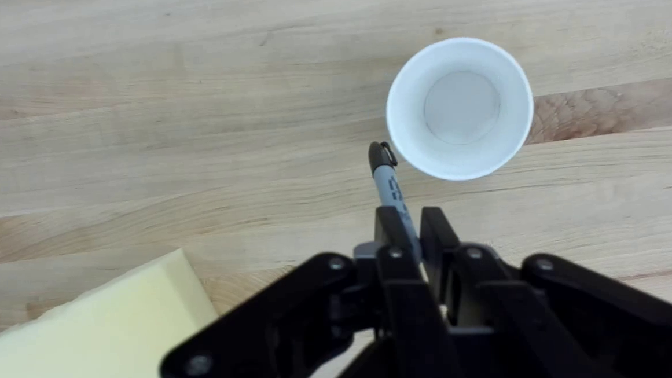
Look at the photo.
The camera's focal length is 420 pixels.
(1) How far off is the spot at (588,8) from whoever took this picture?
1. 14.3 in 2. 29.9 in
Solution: 1. 14.3 in
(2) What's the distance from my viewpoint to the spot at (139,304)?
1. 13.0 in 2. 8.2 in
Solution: 1. 13.0 in
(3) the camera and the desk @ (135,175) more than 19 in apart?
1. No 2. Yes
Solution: 1. No
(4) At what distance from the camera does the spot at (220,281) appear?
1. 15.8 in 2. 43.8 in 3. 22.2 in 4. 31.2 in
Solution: 1. 15.8 in
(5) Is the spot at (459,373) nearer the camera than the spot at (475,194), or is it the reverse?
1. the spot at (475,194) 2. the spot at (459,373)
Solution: 2. the spot at (459,373)
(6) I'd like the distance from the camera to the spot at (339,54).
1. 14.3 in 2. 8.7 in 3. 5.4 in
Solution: 1. 14.3 in
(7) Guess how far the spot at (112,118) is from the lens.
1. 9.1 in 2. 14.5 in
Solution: 2. 14.5 in
